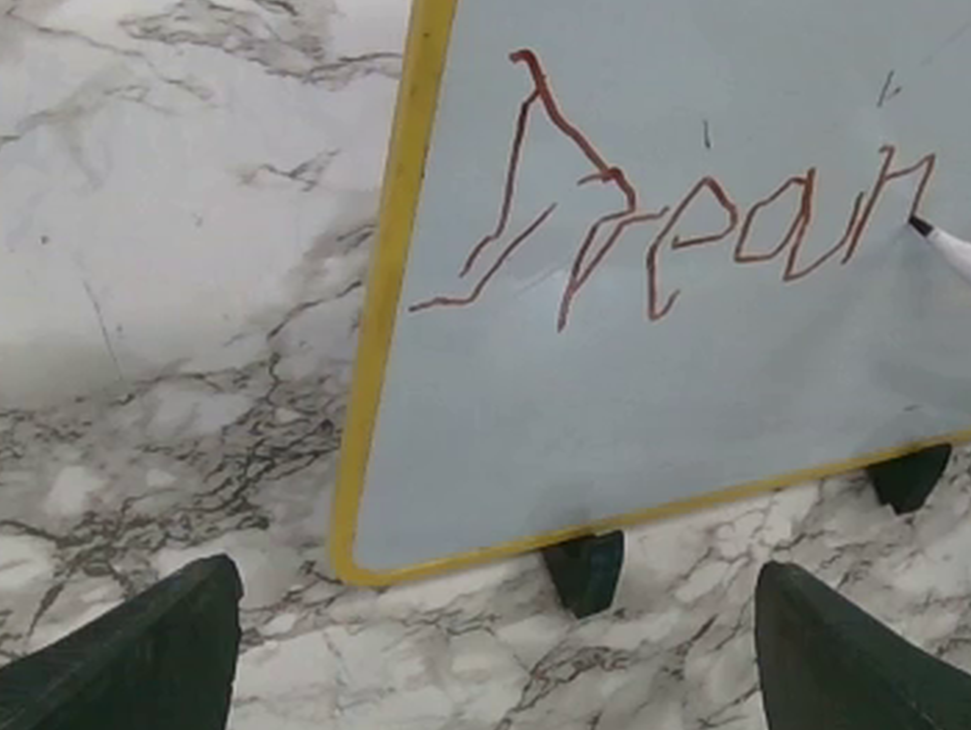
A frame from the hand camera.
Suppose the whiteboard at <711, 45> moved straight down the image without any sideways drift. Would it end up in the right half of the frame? yes
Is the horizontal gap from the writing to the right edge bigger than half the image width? no
